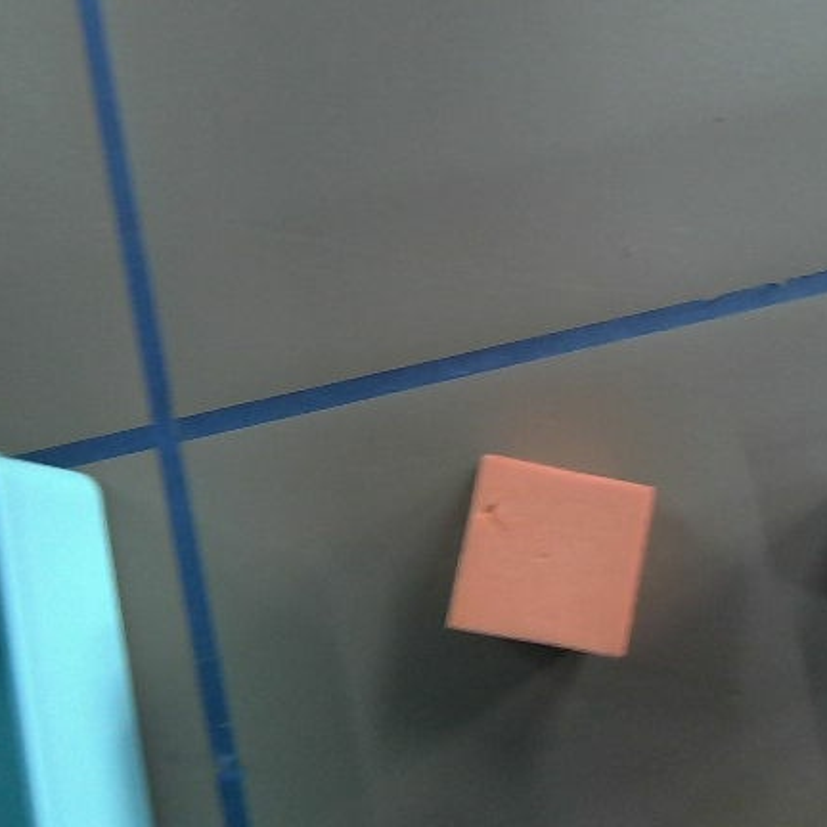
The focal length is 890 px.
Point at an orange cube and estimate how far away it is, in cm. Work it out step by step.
Location: (552, 552)
Edges: (464, 539), (640, 574)
Size in pixels = sqrt((640 - 464)^2 + (574 - 539)^2) = 179 px
Real size: about 6.4 cm
Depth = focal length * real size / size in pixels = 890 * 6.4 / 179 = 31.8 cm
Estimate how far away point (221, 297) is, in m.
0.376
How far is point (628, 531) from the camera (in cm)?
31.7
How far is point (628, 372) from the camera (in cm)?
38.2
